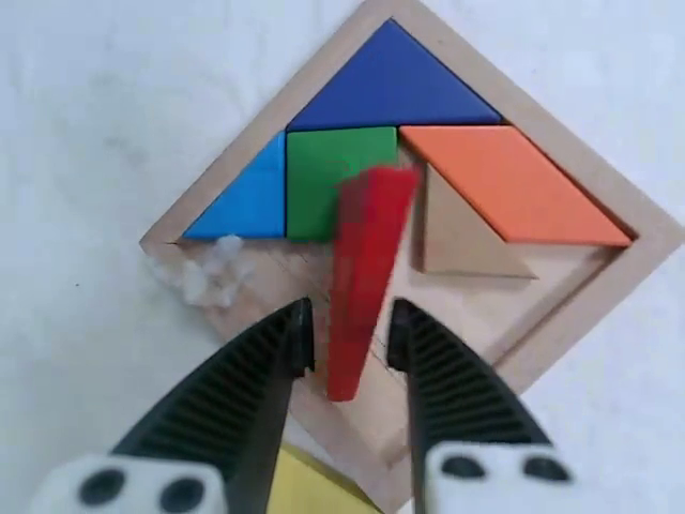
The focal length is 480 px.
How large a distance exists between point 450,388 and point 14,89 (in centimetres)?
19.2

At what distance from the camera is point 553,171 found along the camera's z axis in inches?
5.96

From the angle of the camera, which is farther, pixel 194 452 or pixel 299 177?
pixel 299 177

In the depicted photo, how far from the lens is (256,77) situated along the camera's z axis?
0.17 m

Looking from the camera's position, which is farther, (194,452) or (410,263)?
(410,263)

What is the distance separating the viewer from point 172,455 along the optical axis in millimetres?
80

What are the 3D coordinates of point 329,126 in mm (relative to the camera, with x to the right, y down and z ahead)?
(-9, -44, 162)

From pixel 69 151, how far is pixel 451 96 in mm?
137

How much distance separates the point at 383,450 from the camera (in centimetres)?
15.7

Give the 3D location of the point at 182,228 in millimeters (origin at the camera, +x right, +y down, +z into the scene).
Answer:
(-60, -10, 168)

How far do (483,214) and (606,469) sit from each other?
0.09 m

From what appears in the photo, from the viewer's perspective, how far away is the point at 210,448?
0.08 meters

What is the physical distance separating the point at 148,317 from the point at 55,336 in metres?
0.04

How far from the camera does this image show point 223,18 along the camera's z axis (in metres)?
0.17

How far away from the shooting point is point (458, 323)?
0.511 ft

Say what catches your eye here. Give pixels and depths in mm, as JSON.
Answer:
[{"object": "yellow triangle", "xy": [320, 488], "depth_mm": 154}]

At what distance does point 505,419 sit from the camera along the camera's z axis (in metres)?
0.09
